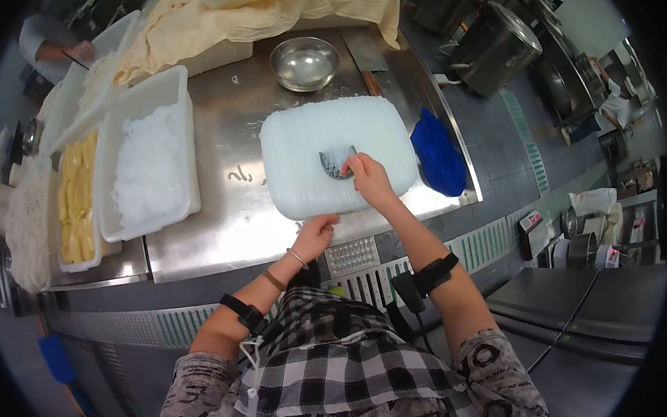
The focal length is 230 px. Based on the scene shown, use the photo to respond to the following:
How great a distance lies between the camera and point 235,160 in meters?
0.509

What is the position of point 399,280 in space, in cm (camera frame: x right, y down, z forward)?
(10.1, 11.0, 33.3)

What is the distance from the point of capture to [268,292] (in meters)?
0.357

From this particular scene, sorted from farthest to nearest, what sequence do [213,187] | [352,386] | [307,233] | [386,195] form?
[213,187] → [307,233] → [386,195] → [352,386]

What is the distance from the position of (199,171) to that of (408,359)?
1.853 ft

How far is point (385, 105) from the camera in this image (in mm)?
505

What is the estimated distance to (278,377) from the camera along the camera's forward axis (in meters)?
0.192

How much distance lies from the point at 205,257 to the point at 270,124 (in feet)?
1.108

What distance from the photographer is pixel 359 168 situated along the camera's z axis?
15.01 inches

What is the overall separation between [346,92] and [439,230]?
110.3cm

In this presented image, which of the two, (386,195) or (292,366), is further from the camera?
(386,195)

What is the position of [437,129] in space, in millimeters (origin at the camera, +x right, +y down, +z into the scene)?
(292, -220, 579)

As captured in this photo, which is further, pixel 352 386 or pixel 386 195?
pixel 386 195

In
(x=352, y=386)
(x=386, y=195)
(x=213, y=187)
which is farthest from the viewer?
(x=213, y=187)

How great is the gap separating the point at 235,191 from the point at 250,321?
296 mm

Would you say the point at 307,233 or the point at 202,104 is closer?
the point at 307,233

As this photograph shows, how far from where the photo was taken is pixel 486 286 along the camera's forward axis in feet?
4.693

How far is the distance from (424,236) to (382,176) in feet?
0.386

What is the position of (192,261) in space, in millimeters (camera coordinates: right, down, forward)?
(-329, 124, 460)

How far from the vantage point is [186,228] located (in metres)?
0.471

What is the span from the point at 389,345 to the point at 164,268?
1.727 feet

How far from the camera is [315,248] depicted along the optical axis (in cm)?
41.7

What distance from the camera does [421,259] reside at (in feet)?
1.084
